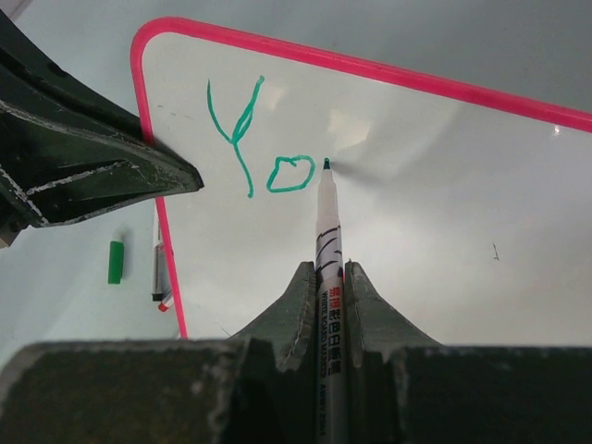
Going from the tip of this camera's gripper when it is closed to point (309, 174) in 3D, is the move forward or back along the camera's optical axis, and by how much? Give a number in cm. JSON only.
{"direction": "forward", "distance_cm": 4.7}

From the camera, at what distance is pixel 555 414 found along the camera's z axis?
29 mm

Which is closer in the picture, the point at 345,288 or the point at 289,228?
the point at 345,288

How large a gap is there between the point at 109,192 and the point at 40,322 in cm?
28.0

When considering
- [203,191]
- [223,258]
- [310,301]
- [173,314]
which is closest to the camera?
[310,301]

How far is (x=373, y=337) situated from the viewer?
77 mm

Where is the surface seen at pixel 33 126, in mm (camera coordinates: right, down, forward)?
(-120, -44, 194)

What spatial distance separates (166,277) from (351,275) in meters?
0.315

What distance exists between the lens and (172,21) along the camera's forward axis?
174 mm

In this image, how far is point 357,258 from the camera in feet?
0.698

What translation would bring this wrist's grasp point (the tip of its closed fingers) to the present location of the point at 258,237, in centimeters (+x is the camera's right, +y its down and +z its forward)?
(-3.6, -0.9, 8.8)

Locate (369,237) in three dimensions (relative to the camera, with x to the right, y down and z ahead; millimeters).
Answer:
(38, 8, 201)

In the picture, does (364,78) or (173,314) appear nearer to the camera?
(364,78)

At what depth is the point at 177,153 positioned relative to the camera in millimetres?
216

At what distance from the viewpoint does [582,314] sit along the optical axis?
17.9 cm

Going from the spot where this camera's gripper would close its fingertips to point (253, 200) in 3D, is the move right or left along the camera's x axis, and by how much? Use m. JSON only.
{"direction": "left", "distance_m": 0.037}

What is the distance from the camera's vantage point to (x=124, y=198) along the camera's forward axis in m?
0.226

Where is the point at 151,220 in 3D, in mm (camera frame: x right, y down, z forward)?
(-144, -1, 415)

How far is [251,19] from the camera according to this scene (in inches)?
16.68

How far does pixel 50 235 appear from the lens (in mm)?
435

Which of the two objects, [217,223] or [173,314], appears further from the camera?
[173,314]

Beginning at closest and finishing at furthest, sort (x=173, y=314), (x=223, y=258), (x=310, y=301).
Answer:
1. (x=310, y=301)
2. (x=223, y=258)
3. (x=173, y=314)

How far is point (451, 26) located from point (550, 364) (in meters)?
0.428

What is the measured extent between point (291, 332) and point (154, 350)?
0.160ft

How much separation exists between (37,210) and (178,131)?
0.270 ft

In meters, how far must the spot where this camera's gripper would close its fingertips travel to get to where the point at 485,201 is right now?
0.076

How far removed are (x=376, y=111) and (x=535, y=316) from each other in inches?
5.05
